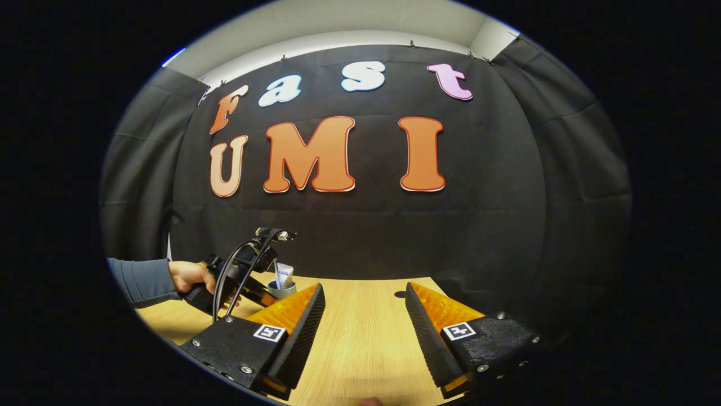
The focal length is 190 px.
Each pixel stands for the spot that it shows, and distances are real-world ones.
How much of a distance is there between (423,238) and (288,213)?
53.4cm

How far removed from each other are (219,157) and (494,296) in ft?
5.22

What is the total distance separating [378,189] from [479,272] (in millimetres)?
572

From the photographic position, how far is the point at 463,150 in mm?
559

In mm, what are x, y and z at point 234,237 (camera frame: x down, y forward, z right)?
(96, 780, -616)

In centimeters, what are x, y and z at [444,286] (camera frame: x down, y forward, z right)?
(30.7, 66.7, 36.2)

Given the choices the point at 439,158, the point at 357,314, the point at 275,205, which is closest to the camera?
the point at 357,314

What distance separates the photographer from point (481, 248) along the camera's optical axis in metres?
0.61

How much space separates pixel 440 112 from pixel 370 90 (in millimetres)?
293

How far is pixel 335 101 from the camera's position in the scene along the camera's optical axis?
1.981ft

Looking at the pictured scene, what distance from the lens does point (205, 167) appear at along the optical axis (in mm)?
747

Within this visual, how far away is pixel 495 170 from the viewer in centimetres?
54.8

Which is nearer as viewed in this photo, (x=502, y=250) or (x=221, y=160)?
(x=502, y=250)

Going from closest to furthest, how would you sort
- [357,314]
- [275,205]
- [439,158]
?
1. [357,314]
2. [439,158]
3. [275,205]

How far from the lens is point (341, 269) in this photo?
73.0cm

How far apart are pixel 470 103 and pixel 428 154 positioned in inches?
13.91

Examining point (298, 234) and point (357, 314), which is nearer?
point (357, 314)

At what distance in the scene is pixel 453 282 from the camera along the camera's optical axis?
0.66 meters

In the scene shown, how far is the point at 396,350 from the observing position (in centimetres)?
32.3

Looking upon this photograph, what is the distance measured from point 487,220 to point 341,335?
67.3cm

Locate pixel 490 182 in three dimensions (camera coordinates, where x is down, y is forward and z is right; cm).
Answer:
(-16.5, 56.2, 51.0)

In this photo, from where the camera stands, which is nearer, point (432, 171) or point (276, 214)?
point (432, 171)

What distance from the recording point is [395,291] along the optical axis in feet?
2.04
